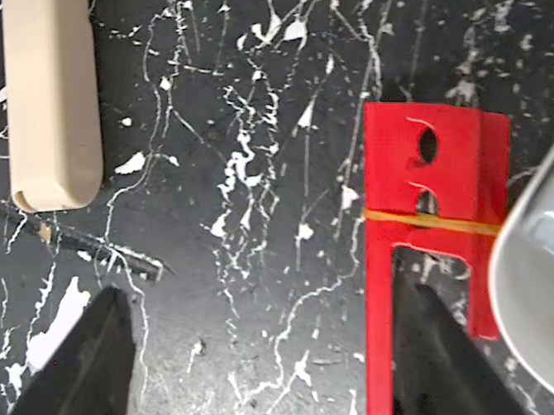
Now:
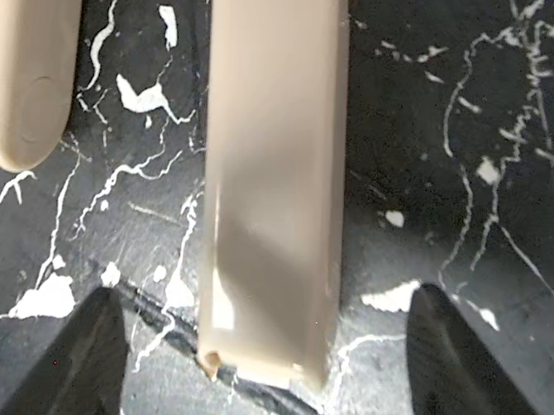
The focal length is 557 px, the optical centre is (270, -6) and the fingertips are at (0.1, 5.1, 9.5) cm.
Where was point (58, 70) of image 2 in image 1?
out of view
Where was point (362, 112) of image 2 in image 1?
[105, 70]
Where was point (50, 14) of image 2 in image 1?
out of view
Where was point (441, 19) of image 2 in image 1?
[136, 12]
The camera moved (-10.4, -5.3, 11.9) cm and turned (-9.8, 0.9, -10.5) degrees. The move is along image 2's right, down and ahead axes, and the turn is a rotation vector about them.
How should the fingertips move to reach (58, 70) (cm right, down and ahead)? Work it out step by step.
Same point in image 1: out of view, so can't triangulate
Depth ≈ 15.2 cm
Right of the camera ≈ -5.8 cm
Down from the camera ≈ 1.9 cm
Offset = (right, down, depth) - fingertips = (-5.8, 1.9, 15.2) - (0.1, 5.1, 9.5) = (-5.9, -3.2, 5.7) cm
Is that point where the fingertips would close? no
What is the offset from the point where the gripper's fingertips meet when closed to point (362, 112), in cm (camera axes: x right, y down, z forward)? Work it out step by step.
Same point in image 1: (105, 70)
Lens distortion: small
With the camera's turn undone = (105, 70) rotated by (9.8, -0.9, 10.5) degrees = (94, -57)
Disparity in x = 94 - 362 = -268 px
Pixels from centre = 94 - 270 = -176 px
Depth = (focal length × move right - pixels from centre × move ahead) / disparity = (557 × (-10.4) - (-176) × 11.9) / (-268) = (-5792.8 - (-2094.4)) / (-268) = -3698.4 / (-268) = 13.8 cm
Right of the camera ≈ 2.3 cm
Down from the camera ≈ 2.7 cm
Offset = (right, down, depth) - fingertips = (2.3, 2.7, 13.8) - (0.1, 5.1, 9.5) = (2.2, -2.4, 4.3) cm
Is that point where the fingertips would close? no
